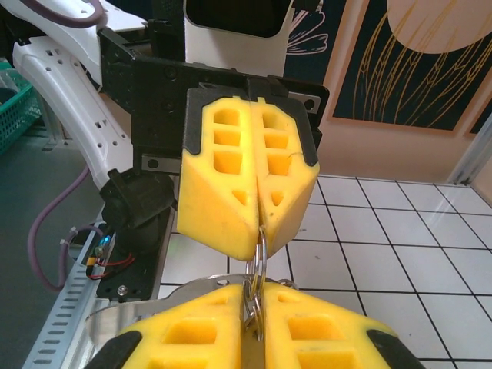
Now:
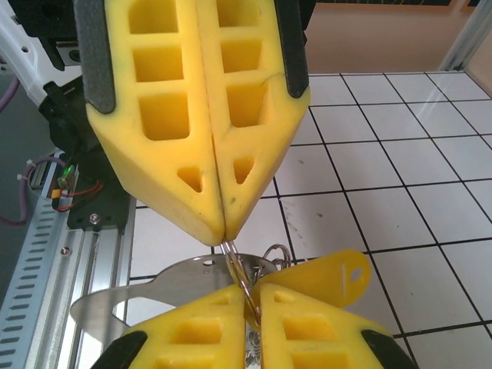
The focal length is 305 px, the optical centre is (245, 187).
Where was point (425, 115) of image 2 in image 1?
[435, 222]
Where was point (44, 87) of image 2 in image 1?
[108, 173]
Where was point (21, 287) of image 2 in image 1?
[43, 350]
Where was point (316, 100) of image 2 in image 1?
[333, 199]
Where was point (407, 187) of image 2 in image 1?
[417, 293]
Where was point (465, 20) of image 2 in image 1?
[468, 143]
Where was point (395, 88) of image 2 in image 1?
[405, 194]
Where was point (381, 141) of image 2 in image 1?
[393, 245]
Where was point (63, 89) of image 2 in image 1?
[122, 175]
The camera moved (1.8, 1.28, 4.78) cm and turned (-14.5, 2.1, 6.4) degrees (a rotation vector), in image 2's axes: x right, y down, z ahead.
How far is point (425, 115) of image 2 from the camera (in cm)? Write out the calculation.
In image 1: (435, 222)
Lens distortion: small
Corrected for the turn = (435, 222) rotated by (14.5, -2.1, -6.4) degrees = (420, 124)
Parallax in y = 124 − 115 = 9 px, too small to triangulate
Depth ≈ 57.7 cm
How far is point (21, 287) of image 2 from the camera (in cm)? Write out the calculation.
In image 1: (43, 350)
Lens distortion: small
Corrected for the turn = (43, 350) rotated by (14.5, -2.1, -6.4) degrees = (62, 283)
Parallax in x = 62 − 21 = 41 px
Pixels from centre = 62 − 245 = -183 px
Depth = (focal length × move right − pixels from centre × move ahead) ÷ parallax = (305 × 1.8 − (-183) × 4.78) ÷ 41 = (549 − (-874.74)) ÷ 41 = 1423.74 ÷ 41 = 34.7 cm
